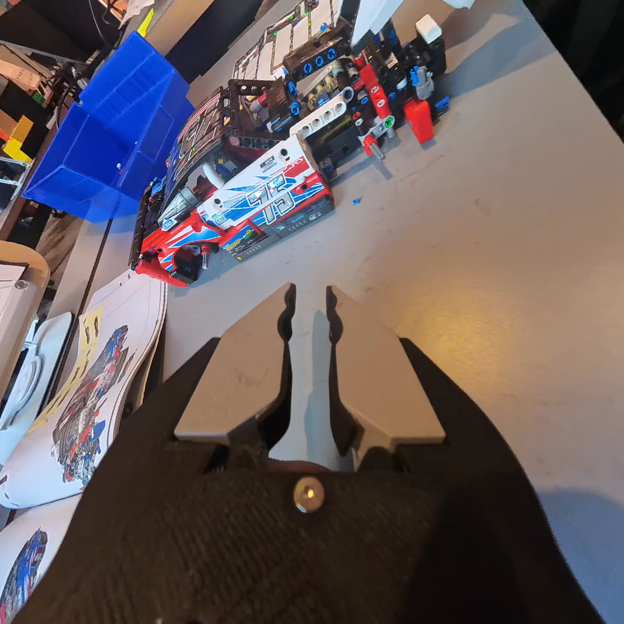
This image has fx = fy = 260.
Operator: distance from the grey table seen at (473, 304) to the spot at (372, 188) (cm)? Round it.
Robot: 11
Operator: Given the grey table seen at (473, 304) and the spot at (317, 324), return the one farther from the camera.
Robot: spot at (317, 324)
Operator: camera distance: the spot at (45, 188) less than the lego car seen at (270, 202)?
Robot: no
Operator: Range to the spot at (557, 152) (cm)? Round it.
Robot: 13
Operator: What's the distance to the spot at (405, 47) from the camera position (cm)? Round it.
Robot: 19
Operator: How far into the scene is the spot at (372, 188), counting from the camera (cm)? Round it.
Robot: 18
